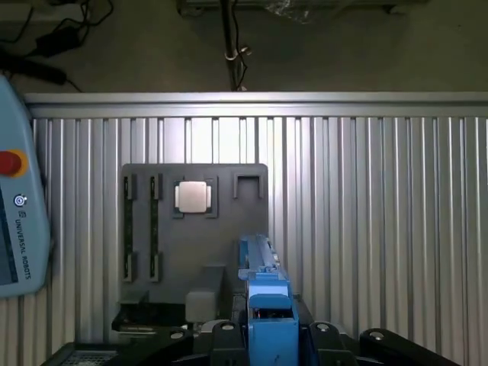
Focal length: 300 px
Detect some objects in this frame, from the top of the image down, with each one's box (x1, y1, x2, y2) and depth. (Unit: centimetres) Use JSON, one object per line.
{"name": "black power adapter", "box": [33, 26, 82, 57], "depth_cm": 125.9}
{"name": "gray plastic board", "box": [120, 164, 268, 303], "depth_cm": 41.6}

